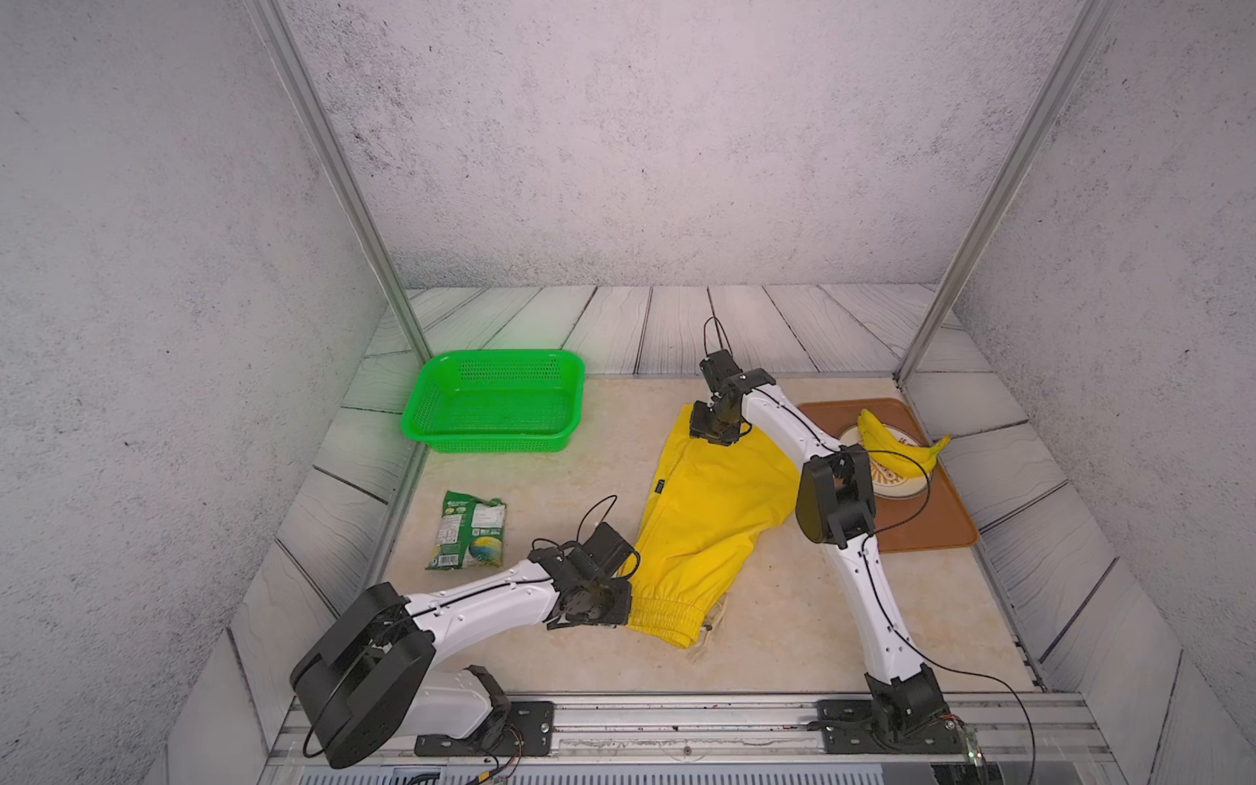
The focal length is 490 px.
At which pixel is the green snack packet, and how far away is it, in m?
(471, 531), 0.937 m
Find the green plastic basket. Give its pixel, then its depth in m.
(458, 401), 1.180 m
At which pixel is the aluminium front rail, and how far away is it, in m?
(659, 742), 0.735 m
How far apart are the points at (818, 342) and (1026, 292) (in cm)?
41.6
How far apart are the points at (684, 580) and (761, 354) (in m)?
0.620
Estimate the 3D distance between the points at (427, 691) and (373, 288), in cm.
81.8
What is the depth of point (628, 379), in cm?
123.9
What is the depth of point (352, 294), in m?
0.942
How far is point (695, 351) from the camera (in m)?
1.216
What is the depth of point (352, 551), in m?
0.927
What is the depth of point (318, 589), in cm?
82.8
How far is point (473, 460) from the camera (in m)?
1.080
